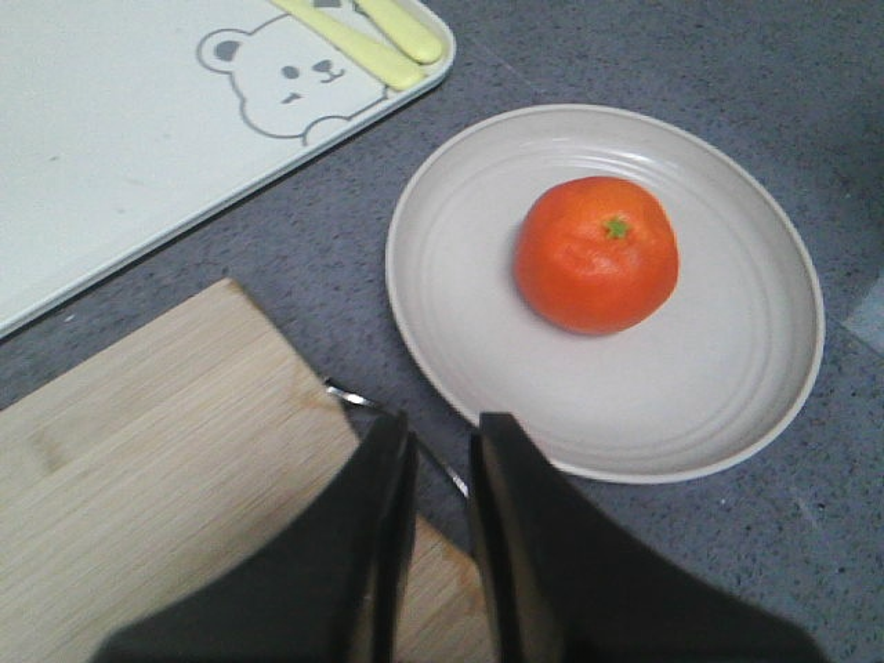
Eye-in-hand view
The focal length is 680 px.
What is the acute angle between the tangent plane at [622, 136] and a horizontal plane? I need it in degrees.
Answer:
55
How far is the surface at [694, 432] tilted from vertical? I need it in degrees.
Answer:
65
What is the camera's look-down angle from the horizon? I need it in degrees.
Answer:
64
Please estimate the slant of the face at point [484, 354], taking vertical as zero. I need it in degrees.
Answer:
87
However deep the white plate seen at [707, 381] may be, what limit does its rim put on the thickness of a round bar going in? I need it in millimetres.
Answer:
189
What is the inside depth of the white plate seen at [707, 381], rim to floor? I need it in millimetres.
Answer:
26
